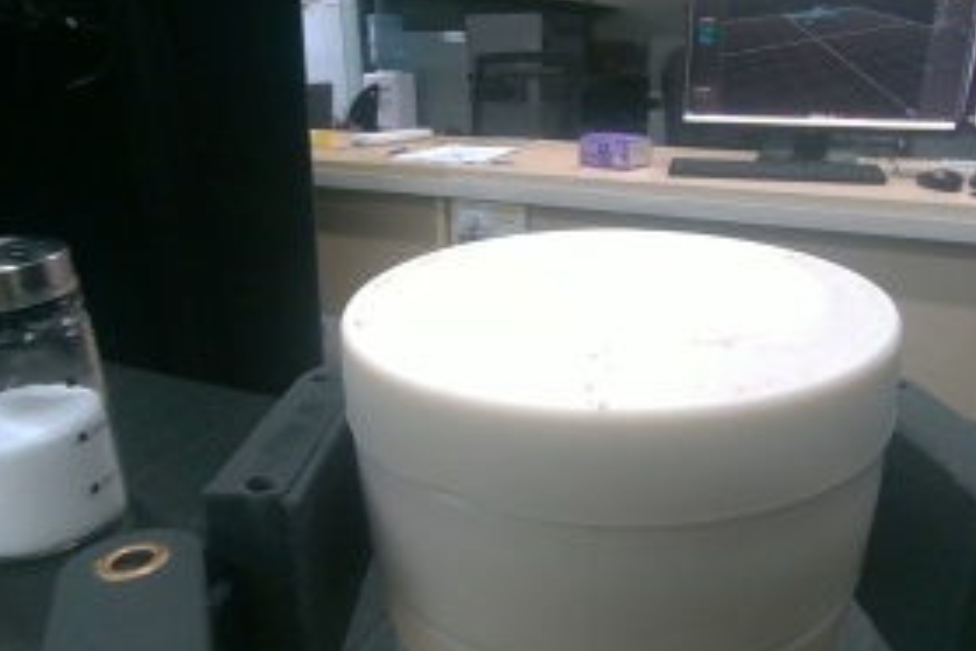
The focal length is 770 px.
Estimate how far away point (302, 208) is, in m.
1.449
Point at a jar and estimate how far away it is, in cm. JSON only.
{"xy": [624, 474], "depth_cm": 5.9}
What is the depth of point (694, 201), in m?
1.487
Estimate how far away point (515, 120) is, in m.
2.723
